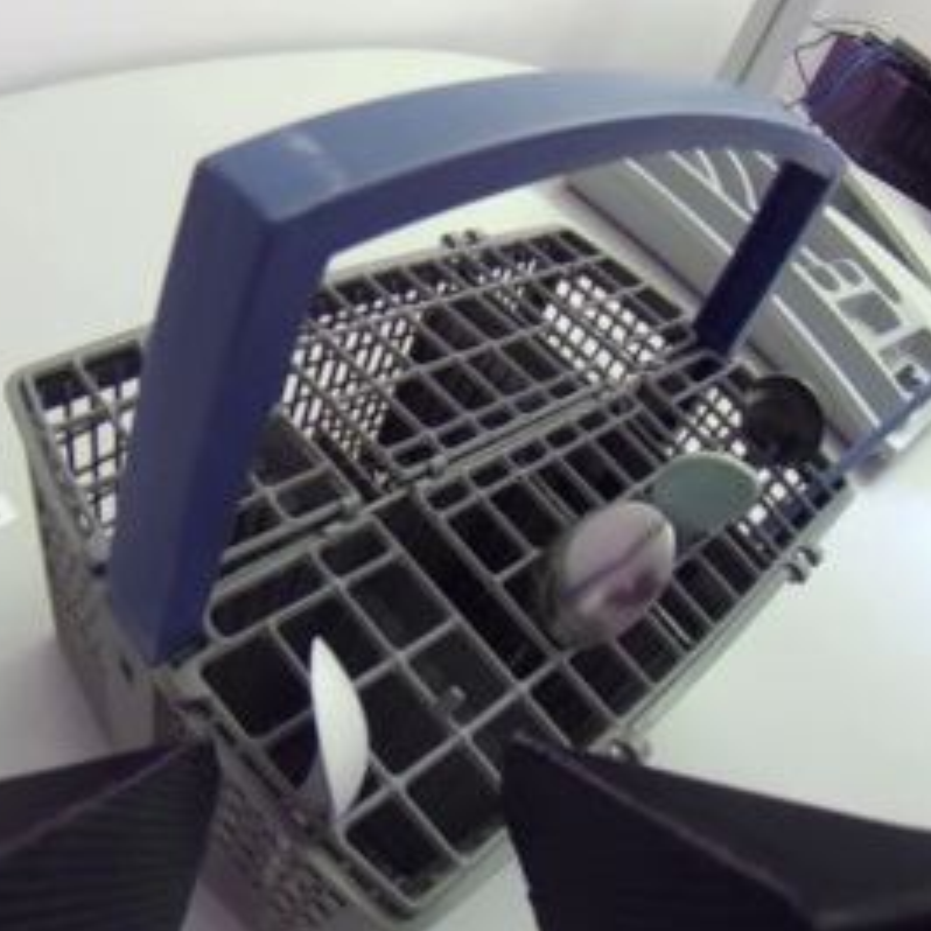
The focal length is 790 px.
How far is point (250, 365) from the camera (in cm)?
9.5
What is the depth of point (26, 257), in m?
0.377
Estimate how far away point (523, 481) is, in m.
0.188
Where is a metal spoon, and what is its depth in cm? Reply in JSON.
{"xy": [614, 568], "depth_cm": 15.4}
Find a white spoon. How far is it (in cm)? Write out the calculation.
Pixel: (334, 726)
Edges: (332, 834), (342, 663)
Apparent size = √((342 - 332)² + (834 - 663)²) = 171 px
Physical size ≈ 2.9 cm
Depth = focal length · physical size / apparent size = 790 · 2.9 / 171 = 13.4 cm
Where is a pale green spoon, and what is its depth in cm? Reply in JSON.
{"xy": [708, 498], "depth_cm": 18.5}
